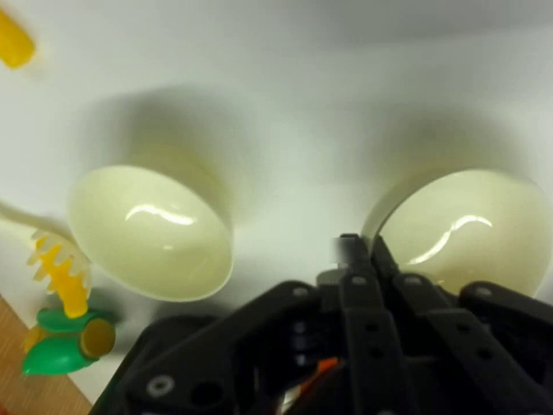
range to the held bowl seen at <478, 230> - 7.3 inches
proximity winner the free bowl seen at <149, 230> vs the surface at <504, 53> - The surface at <504, 53>
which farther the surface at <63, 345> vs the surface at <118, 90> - The surface at <63, 345>
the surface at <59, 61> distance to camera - 7.6 inches
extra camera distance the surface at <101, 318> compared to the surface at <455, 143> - 5.2 inches
